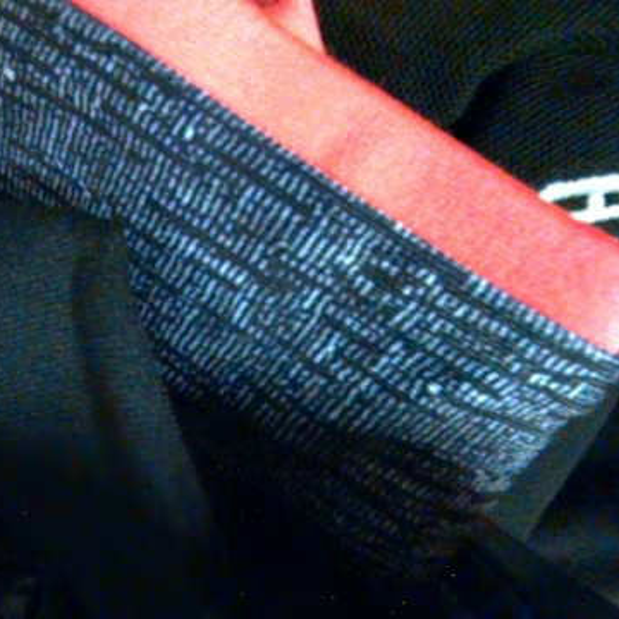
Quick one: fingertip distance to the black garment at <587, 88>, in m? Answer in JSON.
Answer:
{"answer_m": 0.081}
